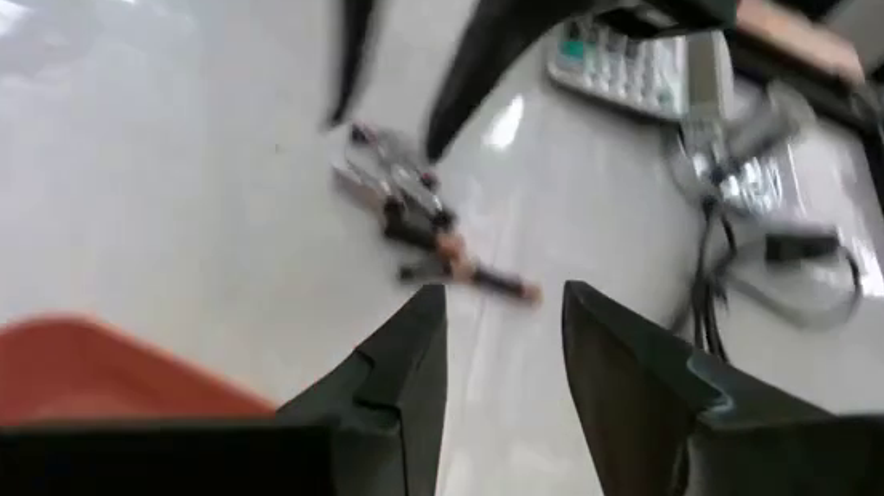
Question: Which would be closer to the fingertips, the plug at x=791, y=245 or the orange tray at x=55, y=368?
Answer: The orange tray is nearest.

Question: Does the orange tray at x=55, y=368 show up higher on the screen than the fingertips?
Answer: No.

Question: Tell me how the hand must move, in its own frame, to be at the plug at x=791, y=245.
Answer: Move 23.3 cm right, 8.8 cm down and 25.0 cm forward.

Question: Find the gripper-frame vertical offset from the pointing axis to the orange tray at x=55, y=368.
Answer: Move 5.9 cm down.

